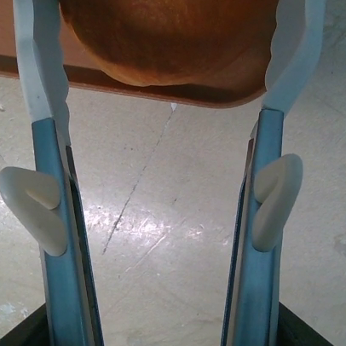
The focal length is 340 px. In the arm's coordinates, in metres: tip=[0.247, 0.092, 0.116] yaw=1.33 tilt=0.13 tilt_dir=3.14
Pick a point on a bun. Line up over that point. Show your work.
Bun: at (164, 39)
Where the gripper would land: (167, 189)
Error right in the picture ≈ 0.000 m
Error up in the picture ≈ 0.076 m
Picture right, in the arm's axes = (cos(yaw), sin(yaw)) = (cos(1.33), sin(1.33)) = (0.238, 0.971)
Picture up, in the arm's axes = (-sin(yaw), cos(yaw)) = (-0.971, 0.238)
Move = error right * picture right + error up * picture up = 0.000 * (0.238, 0.971) + 0.076 * (-0.971, 0.238) = (-0.074, 0.018) m
Goal = tip + move = (0.247, 0.092) + (-0.074, 0.018) = (0.173, 0.110) m
Distance to move = sqrt((-0.074)^2 + 0.018^2) = 0.076 m
Lined up before moving (within 0.02 m)? 0.076 >= 0.02, so no
